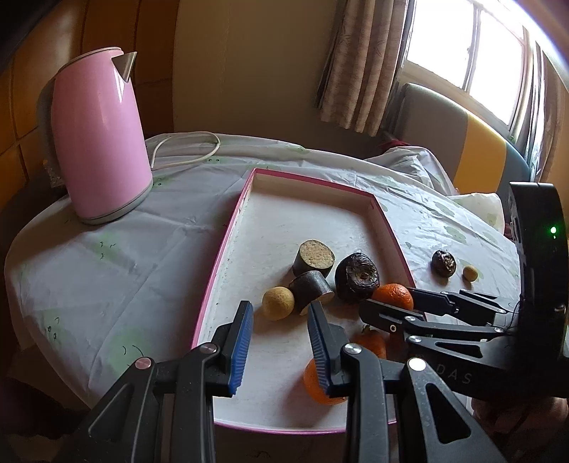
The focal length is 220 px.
1. Please verify whether the lens is less than 30cm from the surface at (364, 288).
A. No
B. Yes
B
2. How distant is the surface at (297, 380) from the surface at (359, 299)?
A. 4cm
B. 9cm
B
3. Estimate depth: the surface at (172, 391).
A. 13cm
B. 6cm
B
4. Tell me the distance from the viewpoint to the surface at (272, 93).
A. 65cm
B. 106cm
C. 174cm
B
5. how far away is the surface at (297, 380) from the camera in this shot
A. 7cm
B. 14cm
C. 3cm
D. 30cm
B
6. Please compute the straight-line distance between the surface at (272, 93) and the surface at (361, 120).
A. 56cm
B. 93cm
A
